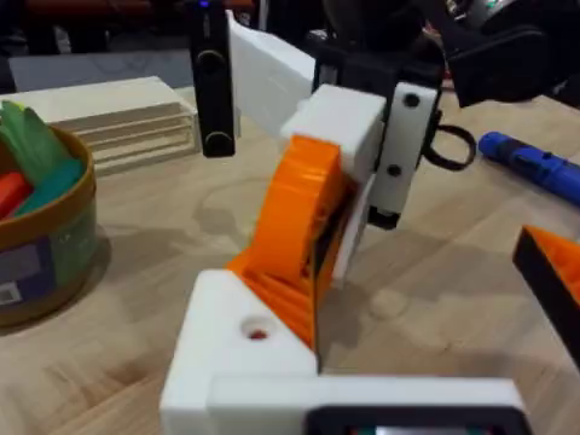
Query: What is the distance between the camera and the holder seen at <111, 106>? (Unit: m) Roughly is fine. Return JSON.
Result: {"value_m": 0.49}
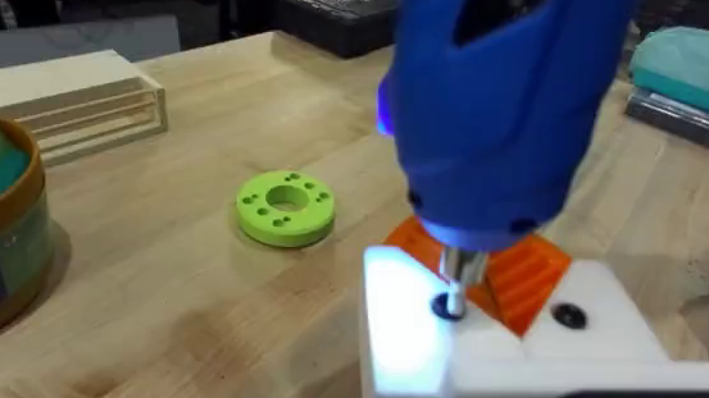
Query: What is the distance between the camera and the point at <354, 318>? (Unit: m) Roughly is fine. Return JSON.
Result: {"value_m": 0.35}
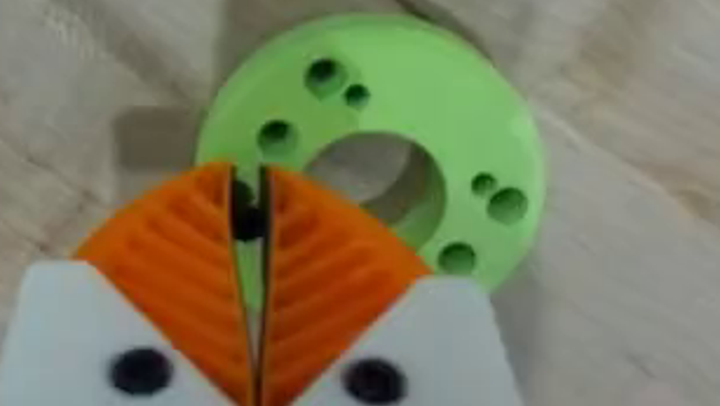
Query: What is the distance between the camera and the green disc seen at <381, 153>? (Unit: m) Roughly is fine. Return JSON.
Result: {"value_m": 0.23}
